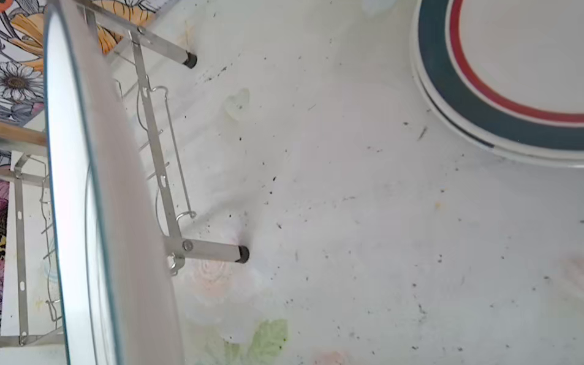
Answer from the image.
Please tell me the depth of the surface at 487,9 as seen from the camera. (in cm)
31.5 centimeters.
How far into the scene is the surface at 159,8, counting from the camera (cm)?
56.6 centimeters.
Estimate depth: the surface at 477,163. (in cm)
32.4 centimeters.
